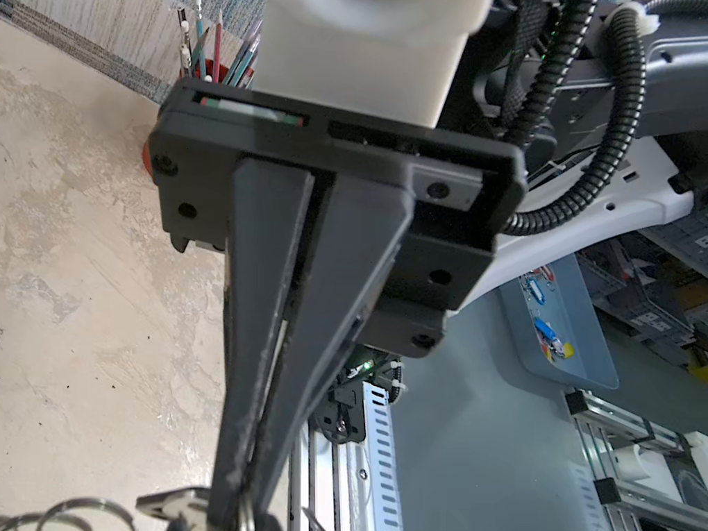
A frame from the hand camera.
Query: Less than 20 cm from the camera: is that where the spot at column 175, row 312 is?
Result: Nope
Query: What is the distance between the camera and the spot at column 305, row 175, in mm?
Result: ~120 mm
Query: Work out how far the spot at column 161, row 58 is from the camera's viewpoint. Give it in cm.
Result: ~60.3 cm
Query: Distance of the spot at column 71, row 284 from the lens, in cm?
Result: ~38.4 cm
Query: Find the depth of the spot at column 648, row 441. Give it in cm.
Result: ~93.5 cm
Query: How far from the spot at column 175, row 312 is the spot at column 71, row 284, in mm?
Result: ~106 mm
